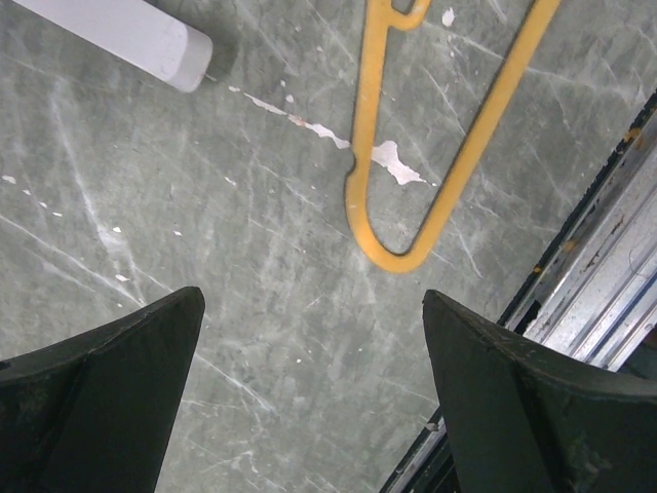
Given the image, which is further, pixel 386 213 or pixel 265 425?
pixel 265 425

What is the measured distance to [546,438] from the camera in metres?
0.07

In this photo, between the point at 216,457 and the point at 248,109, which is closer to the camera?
the point at 248,109

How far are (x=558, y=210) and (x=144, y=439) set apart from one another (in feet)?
0.87

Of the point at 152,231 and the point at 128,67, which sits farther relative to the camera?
the point at 152,231

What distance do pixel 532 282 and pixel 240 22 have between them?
25.2cm

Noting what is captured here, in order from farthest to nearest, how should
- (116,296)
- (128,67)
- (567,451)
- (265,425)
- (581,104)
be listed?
1. (265,425)
2. (116,296)
3. (581,104)
4. (128,67)
5. (567,451)

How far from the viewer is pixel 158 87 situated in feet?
0.72

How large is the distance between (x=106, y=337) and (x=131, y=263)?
0.580ft

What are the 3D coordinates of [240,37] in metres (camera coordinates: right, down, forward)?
(-0.046, -0.113, 0.214)

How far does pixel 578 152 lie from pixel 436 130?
0.304 feet

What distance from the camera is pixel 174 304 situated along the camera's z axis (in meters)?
0.12

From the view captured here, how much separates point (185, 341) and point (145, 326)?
0.094ft

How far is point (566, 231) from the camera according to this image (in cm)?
27.2

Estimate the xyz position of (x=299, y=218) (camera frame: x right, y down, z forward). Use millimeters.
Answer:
(-18, -19, 251)

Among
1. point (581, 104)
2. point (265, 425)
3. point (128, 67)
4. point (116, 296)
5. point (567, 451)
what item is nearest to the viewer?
point (567, 451)

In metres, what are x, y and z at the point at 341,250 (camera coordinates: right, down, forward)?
(0.009, 0.001, 0.260)

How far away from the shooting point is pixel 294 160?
0.24 meters

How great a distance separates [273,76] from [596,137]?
199 mm

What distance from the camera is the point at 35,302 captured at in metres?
0.26

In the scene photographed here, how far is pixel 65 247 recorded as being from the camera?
247 millimetres

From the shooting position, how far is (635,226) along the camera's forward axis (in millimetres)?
269

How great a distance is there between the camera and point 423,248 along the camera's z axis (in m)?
0.26
